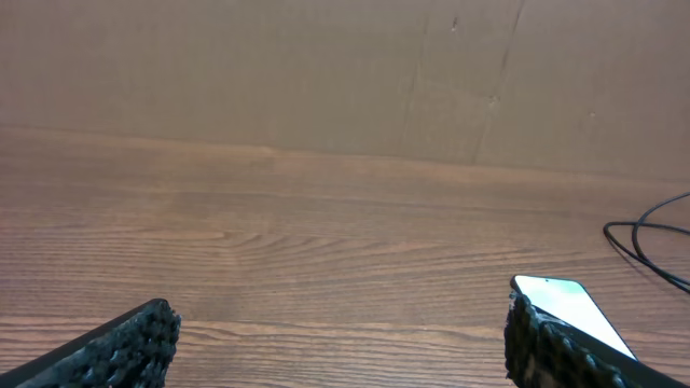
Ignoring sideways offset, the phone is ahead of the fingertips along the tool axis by 8.0 in.
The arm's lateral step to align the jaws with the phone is 8.6 in right.
